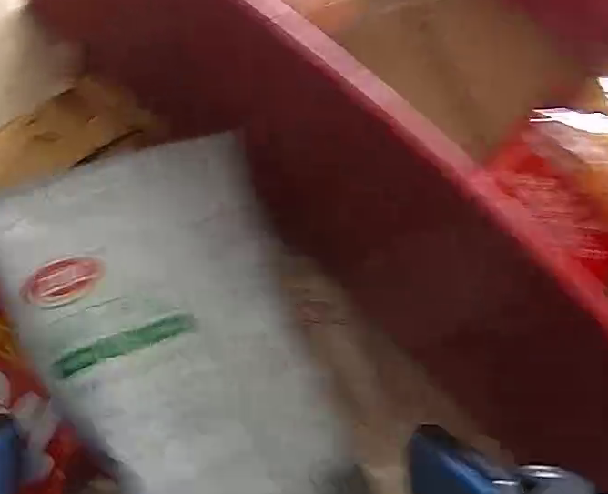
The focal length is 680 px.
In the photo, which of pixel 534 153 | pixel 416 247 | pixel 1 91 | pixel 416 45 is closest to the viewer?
pixel 416 247

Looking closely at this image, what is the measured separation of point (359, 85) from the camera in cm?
14.2

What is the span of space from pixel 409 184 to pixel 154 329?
0.207 ft

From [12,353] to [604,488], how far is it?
0.509 ft

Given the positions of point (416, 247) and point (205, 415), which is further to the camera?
point (416, 247)

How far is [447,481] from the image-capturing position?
4.22 inches

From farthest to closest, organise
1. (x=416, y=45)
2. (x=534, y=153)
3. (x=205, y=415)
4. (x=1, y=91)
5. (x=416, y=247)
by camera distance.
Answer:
1. (x=416, y=45)
2. (x=534, y=153)
3. (x=1, y=91)
4. (x=416, y=247)
5. (x=205, y=415)

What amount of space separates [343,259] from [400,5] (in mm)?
130

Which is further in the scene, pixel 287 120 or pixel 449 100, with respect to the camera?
pixel 449 100

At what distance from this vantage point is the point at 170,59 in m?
0.177

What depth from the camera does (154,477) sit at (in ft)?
0.407

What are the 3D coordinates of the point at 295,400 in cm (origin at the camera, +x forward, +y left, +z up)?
(14.3, 0.2, -3.3)

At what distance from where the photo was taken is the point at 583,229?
0.702 ft

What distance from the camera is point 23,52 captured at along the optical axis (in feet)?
0.682

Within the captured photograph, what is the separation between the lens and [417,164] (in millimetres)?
142

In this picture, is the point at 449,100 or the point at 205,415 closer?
the point at 205,415

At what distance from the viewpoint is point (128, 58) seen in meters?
0.191

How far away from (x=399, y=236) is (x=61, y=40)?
13.6 cm

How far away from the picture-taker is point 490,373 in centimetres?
16.9

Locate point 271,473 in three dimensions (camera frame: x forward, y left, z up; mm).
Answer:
(134, 6, -46)

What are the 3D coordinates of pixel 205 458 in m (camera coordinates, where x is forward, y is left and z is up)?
(0.129, 0.019, -0.042)

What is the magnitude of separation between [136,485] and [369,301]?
87mm

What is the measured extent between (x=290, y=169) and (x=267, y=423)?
6.7 cm
